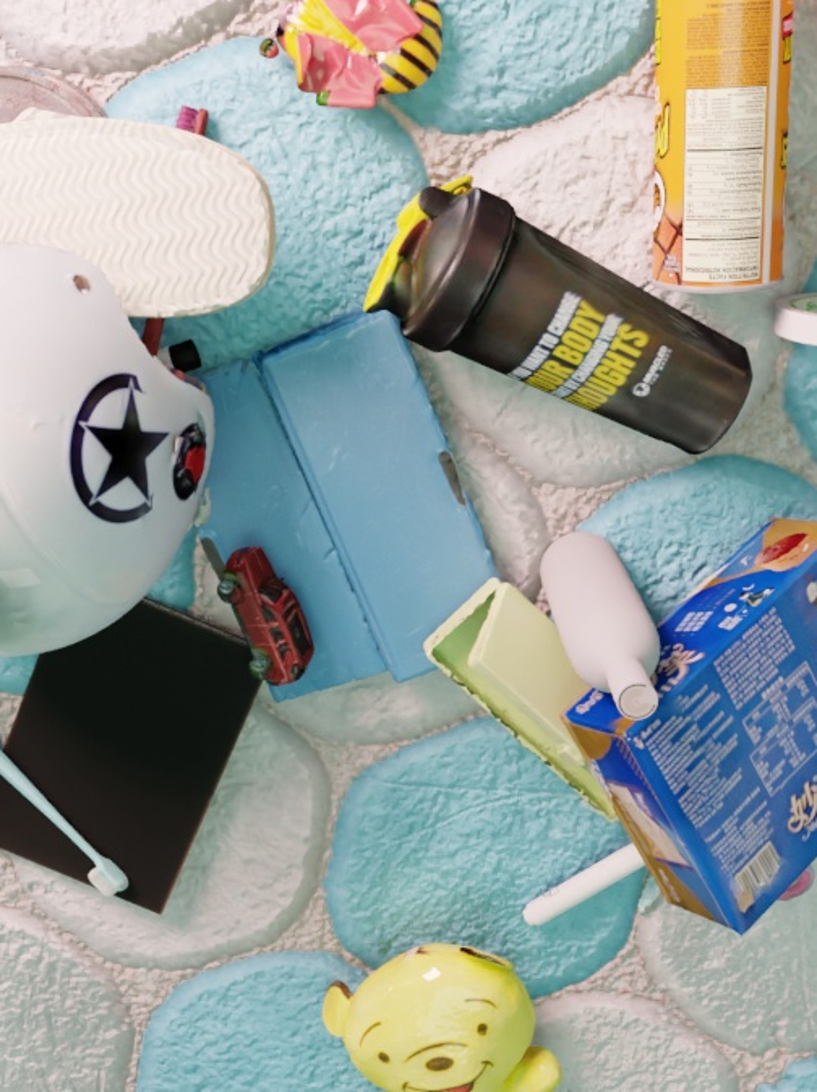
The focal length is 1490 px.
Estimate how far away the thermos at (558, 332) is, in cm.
86.2
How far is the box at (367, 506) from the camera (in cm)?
92.4
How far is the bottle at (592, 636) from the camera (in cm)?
86.3
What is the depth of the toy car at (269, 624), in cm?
92.3
